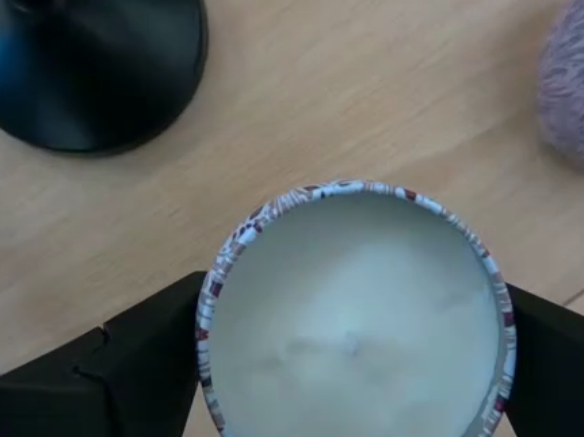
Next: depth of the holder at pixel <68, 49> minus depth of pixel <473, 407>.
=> 3 cm
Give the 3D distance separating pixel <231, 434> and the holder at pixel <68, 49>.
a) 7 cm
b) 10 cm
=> b)
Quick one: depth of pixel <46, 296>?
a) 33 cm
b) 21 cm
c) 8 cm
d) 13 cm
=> d)
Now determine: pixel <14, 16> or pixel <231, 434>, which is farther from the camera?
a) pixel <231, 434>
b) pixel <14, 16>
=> b)
